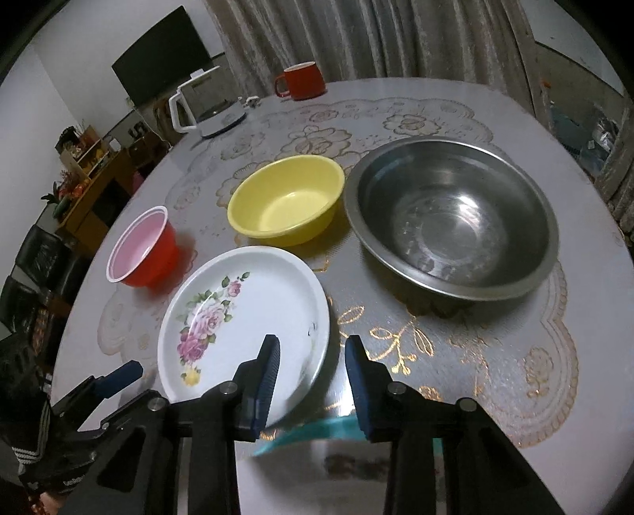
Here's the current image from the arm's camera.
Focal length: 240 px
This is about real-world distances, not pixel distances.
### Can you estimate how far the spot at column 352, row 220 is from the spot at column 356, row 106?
About 38.3 centimetres.

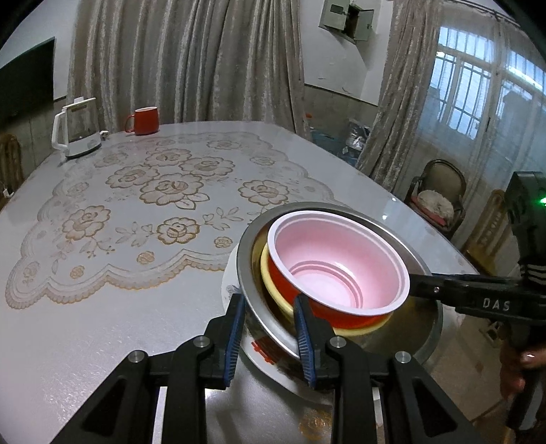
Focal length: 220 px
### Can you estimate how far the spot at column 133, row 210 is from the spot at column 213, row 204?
About 12.5 centimetres.

